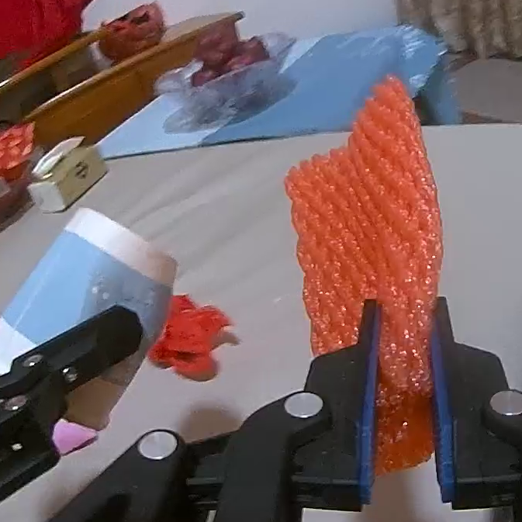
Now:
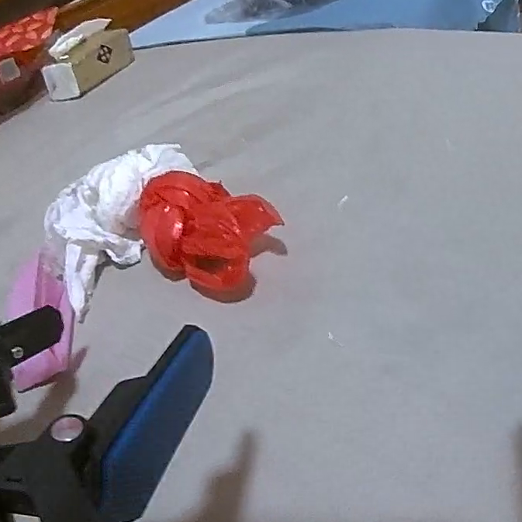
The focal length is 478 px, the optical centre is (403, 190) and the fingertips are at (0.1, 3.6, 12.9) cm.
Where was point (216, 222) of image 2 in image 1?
[185, 329]
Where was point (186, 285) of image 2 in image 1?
[171, 371]
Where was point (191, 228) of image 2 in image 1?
[168, 333]
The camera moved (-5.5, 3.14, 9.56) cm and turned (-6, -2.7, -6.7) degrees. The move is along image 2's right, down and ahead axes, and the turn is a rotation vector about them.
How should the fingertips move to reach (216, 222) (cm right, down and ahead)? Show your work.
Match in image 1: (185, 329)
Lens distortion: too large to triangulate
Depth ≈ 21.8 cm
Right of the camera ≈ -9.0 cm
Down from the camera ≈ 1.5 cm
From the fingertips = (right, down, depth) - fingertips = (-9.0, 1.5, 21.8) - (0.1, 3.6, 12.9) = (-9.1, -2.1, 8.9) cm
Is that point where the fingertips would close? no
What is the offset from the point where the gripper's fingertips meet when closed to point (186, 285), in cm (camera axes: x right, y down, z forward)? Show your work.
Match in image 1: (171, 371)
Lens distortion: too large to triangulate
Depth ≈ 23.6 cm
Right of the camera ≈ -11.7 cm
Down from the camera ≈ 5.1 cm
From the fingertips = (right, down, depth) - fingertips = (-11.7, 5.1, 23.6) - (0.1, 3.6, 12.9) = (-11.8, 1.5, 10.7) cm
Is that point where the fingertips would close? no
